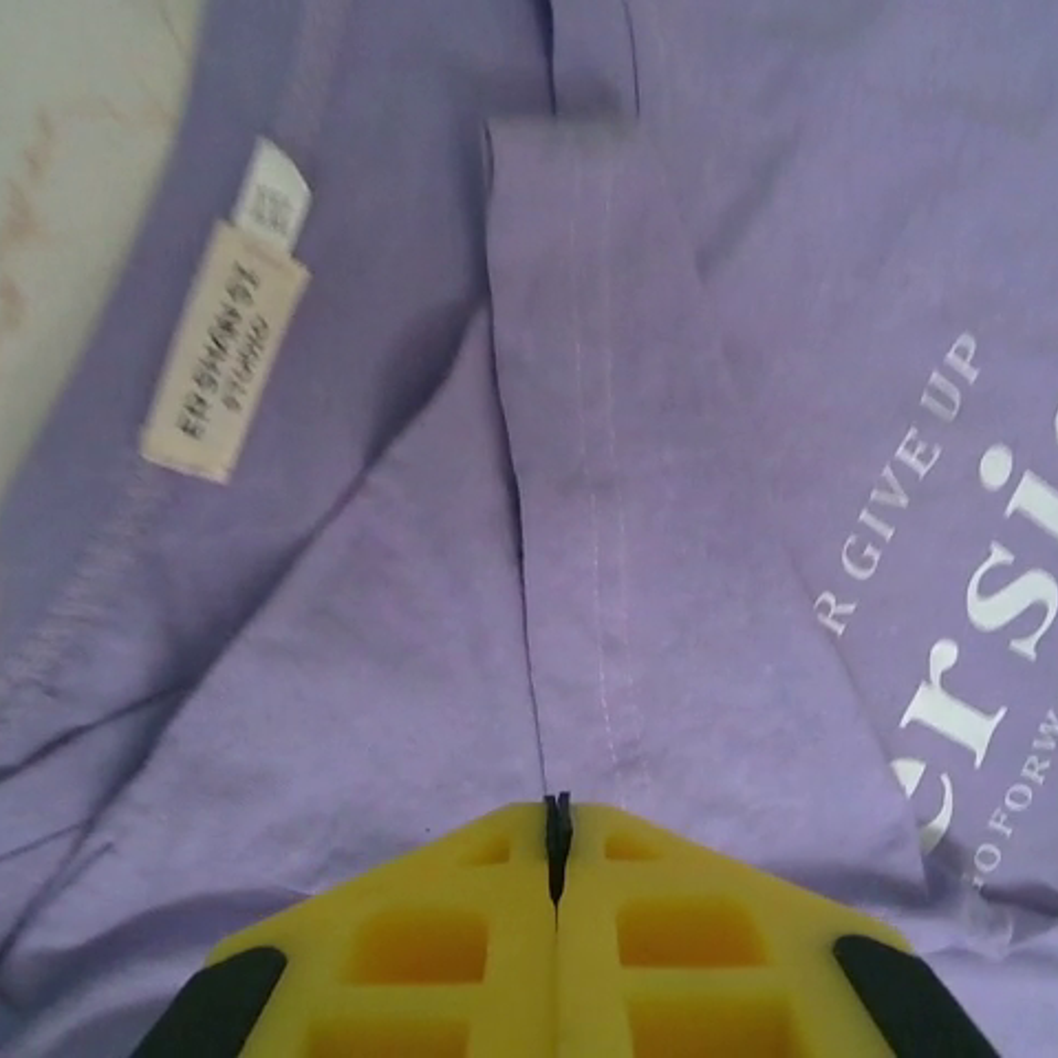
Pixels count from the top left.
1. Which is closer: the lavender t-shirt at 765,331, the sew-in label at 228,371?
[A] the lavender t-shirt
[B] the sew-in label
[B]
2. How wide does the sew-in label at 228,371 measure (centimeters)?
1.6 centimeters
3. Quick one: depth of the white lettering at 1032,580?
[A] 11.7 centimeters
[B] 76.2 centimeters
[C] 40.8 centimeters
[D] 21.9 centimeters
[D]
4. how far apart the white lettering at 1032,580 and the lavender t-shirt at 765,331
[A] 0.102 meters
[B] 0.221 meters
[A]
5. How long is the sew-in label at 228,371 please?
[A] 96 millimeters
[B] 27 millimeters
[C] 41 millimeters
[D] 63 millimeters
[C]
